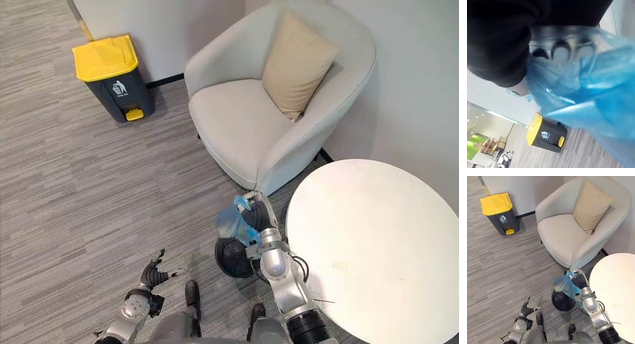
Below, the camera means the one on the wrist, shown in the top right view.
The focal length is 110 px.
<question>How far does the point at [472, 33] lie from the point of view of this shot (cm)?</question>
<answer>The point at [472, 33] sits about 8.6 cm away.</answer>
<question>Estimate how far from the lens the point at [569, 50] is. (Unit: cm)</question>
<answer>It's 18.7 cm away.</answer>
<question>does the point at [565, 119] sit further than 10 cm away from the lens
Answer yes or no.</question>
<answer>Yes.</answer>
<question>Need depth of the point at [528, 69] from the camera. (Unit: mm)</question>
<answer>Roughly 172 mm.</answer>
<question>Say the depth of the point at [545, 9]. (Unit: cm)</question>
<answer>Maybe 11.7 cm.</answer>
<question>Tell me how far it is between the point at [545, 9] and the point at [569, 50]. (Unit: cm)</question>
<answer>Just about 8.3 cm.</answer>
